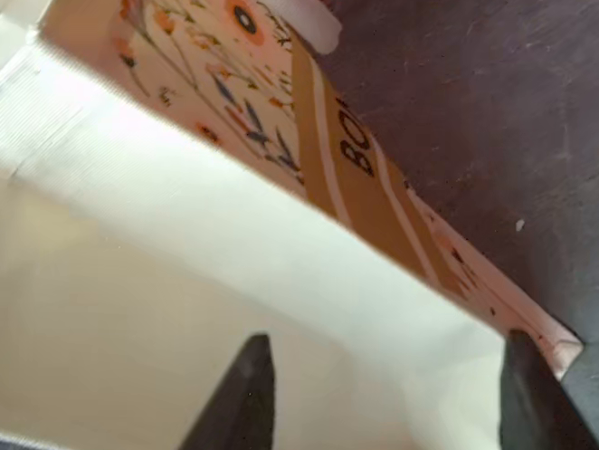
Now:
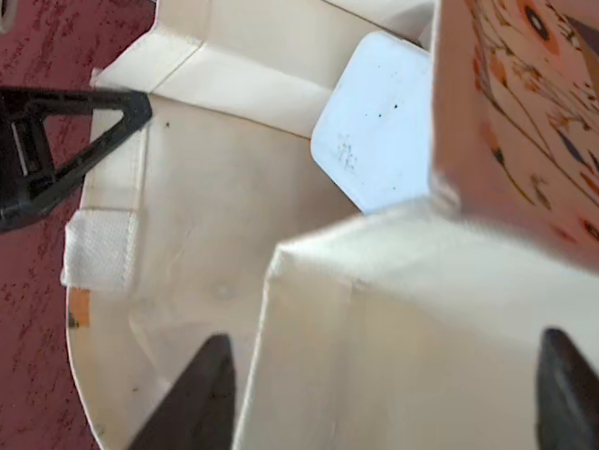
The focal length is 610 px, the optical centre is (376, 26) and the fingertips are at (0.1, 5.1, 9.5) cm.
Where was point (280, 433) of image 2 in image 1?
out of view
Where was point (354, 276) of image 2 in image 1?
[10, 170]
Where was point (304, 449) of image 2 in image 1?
out of view
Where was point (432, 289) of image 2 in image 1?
[86, 190]
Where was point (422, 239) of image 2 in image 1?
[48, 106]
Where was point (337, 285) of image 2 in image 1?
out of view
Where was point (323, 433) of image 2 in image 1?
out of view
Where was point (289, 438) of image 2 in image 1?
out of view
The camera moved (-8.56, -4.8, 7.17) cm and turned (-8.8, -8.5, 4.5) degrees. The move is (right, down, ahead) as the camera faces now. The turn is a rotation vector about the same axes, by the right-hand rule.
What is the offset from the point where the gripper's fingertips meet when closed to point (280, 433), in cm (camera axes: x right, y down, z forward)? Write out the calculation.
Match in image 1: out of view, so can't triangulate
Depth by eye: about 15.4 cm
Right of the camera: about -2.4 cm
Down from the camera: about 9.6 cm
Offset = (right, down, depth) - fingertips = (-2.4, 9.6, 15.4) - (0.1, 5.1, 9.5) = (-2.5, 4.5, 5.9) cm
Between the fingers? no
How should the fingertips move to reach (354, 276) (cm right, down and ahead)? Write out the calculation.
Match in image 1: (10, 170)
Lens distortion: small
Corrected for the turn = (10, 170) rotated by (8.8, 8.5, -4.5) degrees = (139, 89)
Disparity in x = 139 - 354 = -215 px
Pixels from centre = 139 - 376 = -237 px
Depth = (focal length * move right - pixels from centre * move ahead) / disparity = (610 * (-8.56) - (-237) * 7.17) / (-215) = (-5221.6 - (-1699.29)) / (-215) = -3522.31 / (-215) = 16.4 cm
Right of the camera: about -0.6 cm
Down from the camera: about 6.3 cm
Offset = (right, down, depth) - fingertips = (-0.6, 6.3, 16.4) - (0.1, 5.1, 9.5) = (-0.7, 1.2, 6.9) cm
Between the fingers? no
